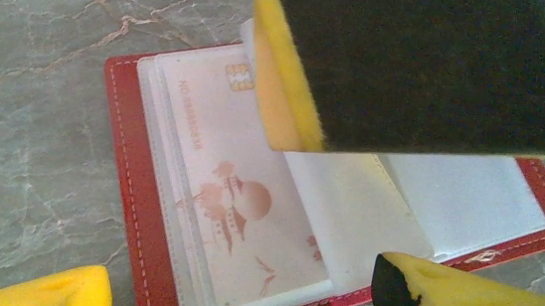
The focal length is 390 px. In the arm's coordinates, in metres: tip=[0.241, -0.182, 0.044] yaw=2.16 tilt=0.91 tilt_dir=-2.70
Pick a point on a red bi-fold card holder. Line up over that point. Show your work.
Red bi-fold card holder: pixel (255, 239)
Spot straight below the gripper: (227, 283)
Error right in the image: about 0.008 m
Error up in the image: about 0.012 m
Image right, in the arm's axes = (cos(yaw), sin(yaw)) = (cos(2.16), sin(2.16)) = (-0.556, 0.831)
Image up, in the arm's axes = (-sin(yaw), cos(yaw)) = (-0.831, -0.556)
Move = error right * image right + error up * image up = 0.008 * (-0.556, 0.831) + 0.012 * (-0.831, -0.556) = (-0.014, 0.000) m
New position = tip + move = (0.241, -0.182) + (-0.014, 0.000) = (0.227, -0.182) m
Distance to move = sqrt((-0.014)^2 + 0.000^2) = 0.014 m
Lined up to begin with (within 0.02 m)? 0.014 < 0.02, so yes
